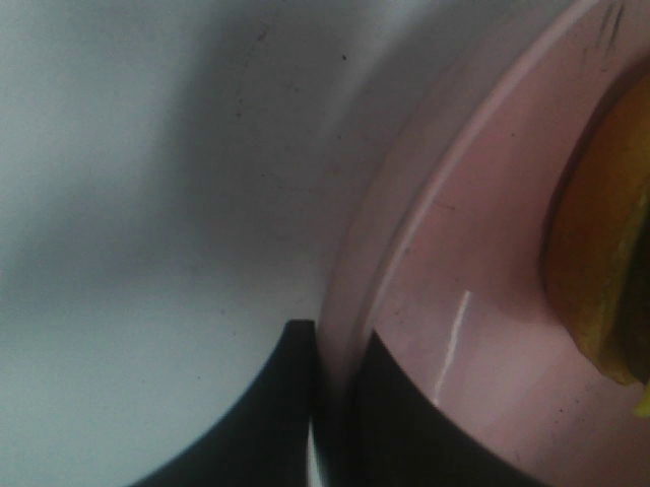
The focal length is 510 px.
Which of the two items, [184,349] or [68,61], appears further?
[184,349]

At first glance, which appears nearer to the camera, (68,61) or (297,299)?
(68,61)

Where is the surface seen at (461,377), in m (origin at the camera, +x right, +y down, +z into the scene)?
(0.039, 0.044, 0.144)

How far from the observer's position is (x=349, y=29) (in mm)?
132

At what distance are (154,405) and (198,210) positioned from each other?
5.9cm

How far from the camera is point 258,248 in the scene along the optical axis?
13.9 cm

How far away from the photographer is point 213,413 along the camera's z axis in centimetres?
15.3

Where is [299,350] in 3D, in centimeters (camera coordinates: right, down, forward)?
(-0.5, 2.4, 9.8)

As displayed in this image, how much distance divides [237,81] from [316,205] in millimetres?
40

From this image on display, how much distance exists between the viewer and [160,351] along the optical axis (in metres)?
0.140

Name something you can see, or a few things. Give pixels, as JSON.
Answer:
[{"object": "burger", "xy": [594, 255]}, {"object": "pink plate", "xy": [457, 305]}]

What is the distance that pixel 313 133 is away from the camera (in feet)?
0.445

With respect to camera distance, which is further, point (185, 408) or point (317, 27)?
point (185, 408)

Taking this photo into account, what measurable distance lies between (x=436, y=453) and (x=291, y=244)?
84 mm

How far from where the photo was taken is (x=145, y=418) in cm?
14.5

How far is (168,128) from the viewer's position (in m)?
0.121

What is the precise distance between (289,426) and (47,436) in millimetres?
95

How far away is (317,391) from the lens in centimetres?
10.0
